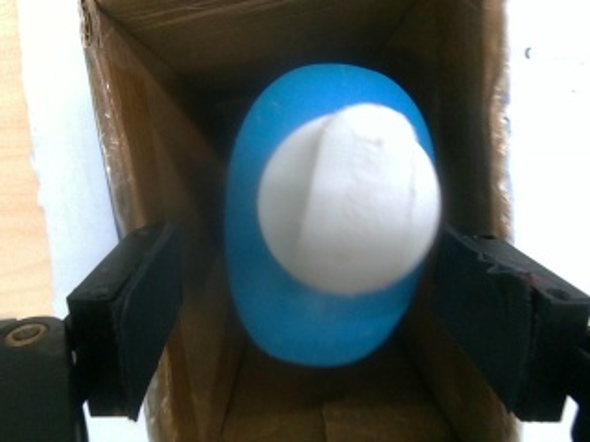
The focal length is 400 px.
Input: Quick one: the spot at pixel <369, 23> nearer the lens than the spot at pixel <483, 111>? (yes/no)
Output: no
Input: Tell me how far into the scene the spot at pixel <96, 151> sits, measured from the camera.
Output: 10.5 in
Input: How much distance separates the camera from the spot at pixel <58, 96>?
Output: 10.4 in
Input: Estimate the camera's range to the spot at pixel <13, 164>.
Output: 11.1 in
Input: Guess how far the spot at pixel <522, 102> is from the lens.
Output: 10.3 in
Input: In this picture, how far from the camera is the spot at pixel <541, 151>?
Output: 10.4 in
